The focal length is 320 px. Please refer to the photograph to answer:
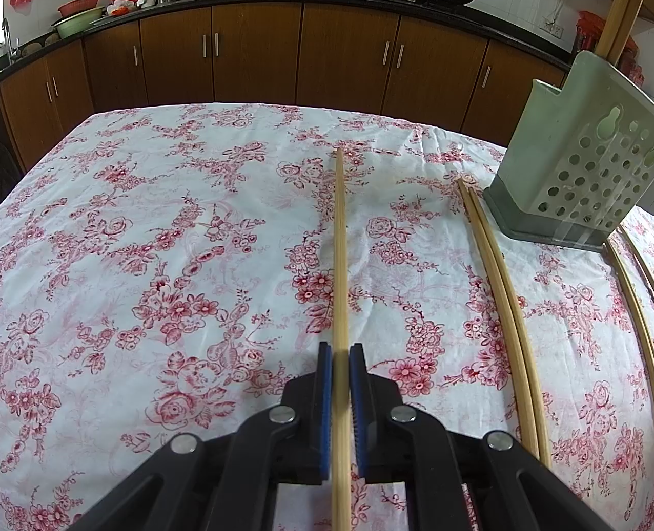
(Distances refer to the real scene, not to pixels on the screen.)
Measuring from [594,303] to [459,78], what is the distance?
51.25 inches

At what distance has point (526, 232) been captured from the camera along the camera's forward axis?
200 millimetres

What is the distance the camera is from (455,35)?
37.51 inches

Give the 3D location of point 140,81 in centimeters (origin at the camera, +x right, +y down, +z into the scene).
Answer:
(-92.5, -91.7, 115.4)

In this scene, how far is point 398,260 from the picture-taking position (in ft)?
0.570

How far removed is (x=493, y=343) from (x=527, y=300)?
1.82 inches

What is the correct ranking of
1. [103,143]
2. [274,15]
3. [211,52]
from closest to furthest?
1. [103,143]
2. [274,15]
3. [211,52]

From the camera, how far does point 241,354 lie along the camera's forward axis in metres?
0.128

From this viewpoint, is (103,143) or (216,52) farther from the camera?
(216,52)

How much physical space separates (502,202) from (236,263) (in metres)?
0.192

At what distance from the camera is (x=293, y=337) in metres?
0.136

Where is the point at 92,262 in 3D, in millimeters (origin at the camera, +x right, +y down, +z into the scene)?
(-140, -3, 150)

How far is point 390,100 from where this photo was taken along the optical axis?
4.032 ft

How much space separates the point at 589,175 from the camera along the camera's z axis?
0.154 metres

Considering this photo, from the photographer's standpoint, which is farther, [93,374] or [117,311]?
[117,311]

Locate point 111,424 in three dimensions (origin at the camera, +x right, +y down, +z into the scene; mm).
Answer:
(-92, 66, 98)

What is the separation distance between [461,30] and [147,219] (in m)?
1.365

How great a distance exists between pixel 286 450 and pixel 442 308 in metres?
0.114

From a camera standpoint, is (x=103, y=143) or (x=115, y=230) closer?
(x=115, y=230)

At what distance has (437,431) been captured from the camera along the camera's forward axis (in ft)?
0.221

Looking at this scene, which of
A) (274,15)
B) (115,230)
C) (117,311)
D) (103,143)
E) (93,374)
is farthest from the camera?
(274,15)

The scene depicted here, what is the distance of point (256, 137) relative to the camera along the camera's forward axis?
0.252 metres

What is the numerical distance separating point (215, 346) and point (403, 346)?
85 mm
